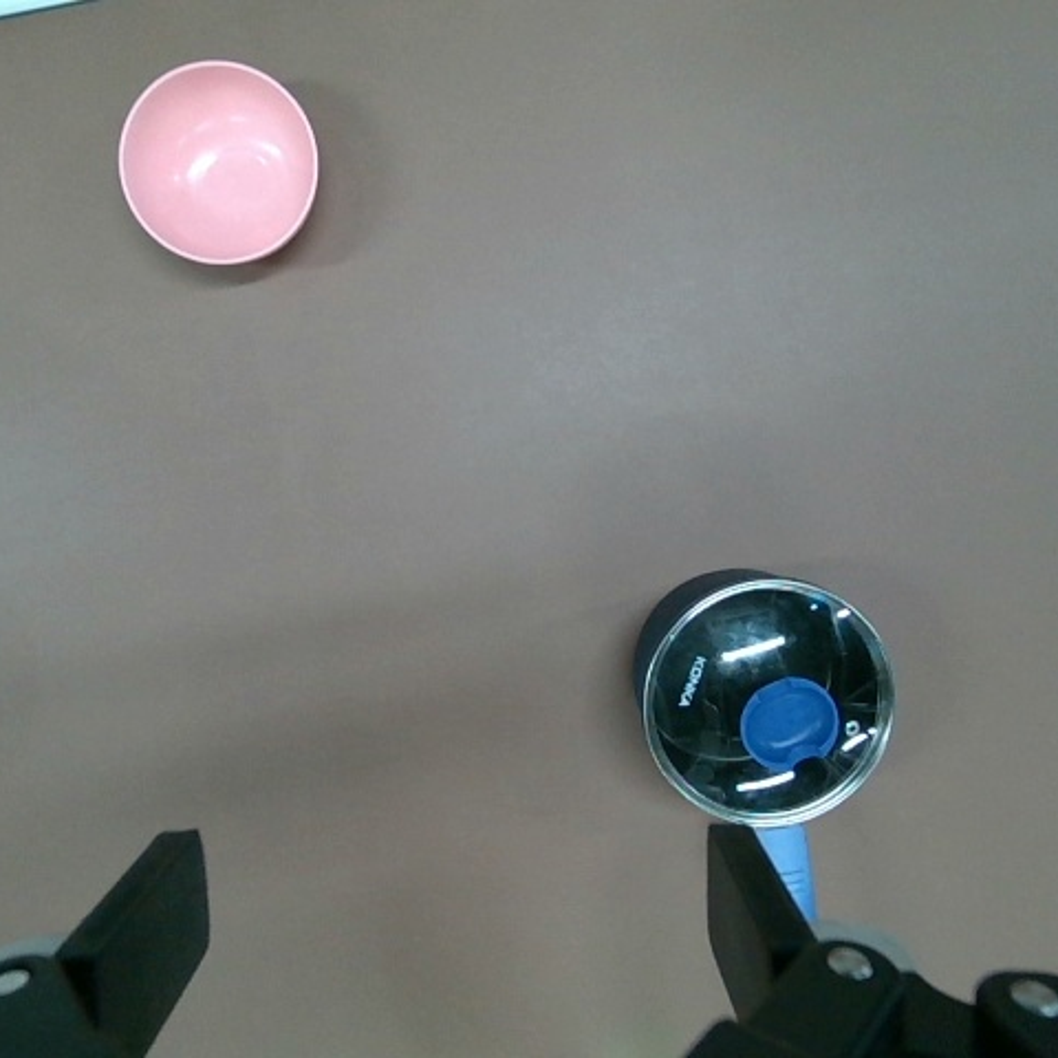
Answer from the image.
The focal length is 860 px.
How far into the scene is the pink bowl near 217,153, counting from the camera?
About 61.8cm.

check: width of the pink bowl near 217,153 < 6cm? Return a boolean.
False

